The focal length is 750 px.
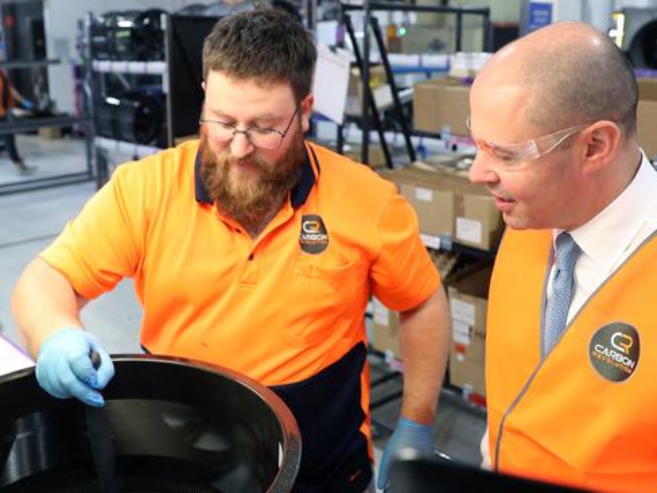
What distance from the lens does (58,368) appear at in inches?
44.7

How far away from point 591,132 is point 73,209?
23.0 ft

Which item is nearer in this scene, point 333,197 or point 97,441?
point 97,441

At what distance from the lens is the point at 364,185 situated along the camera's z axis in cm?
166

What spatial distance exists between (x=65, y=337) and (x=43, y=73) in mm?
11241

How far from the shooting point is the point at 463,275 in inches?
132

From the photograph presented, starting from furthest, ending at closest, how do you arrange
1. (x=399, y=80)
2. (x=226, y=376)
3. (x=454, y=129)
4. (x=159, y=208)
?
(x=399, y=80)
(x=454, y=129)
(x=159, y=208)
(x=226, y=376)

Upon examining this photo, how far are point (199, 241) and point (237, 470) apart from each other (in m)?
0.55

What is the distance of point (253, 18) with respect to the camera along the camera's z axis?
1.50 m

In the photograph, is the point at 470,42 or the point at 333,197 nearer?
the point at 333,197

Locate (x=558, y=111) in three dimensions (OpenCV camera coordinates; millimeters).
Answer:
(333, -196, 1081)

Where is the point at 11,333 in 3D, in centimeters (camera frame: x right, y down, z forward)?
(-184, 50, 441)

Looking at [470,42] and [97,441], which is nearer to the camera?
[97,441]

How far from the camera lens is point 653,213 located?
1156mm

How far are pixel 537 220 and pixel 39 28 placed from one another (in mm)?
12416

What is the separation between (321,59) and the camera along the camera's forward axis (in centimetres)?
297

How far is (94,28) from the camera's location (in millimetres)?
6797

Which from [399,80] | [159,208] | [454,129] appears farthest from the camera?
[399,80]

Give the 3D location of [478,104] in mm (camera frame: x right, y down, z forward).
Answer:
(230, -217, 1142)

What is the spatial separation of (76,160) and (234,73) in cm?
923

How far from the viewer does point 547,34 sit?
113 cm

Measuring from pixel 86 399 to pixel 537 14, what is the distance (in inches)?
122

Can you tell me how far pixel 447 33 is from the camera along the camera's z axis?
916 centimetres
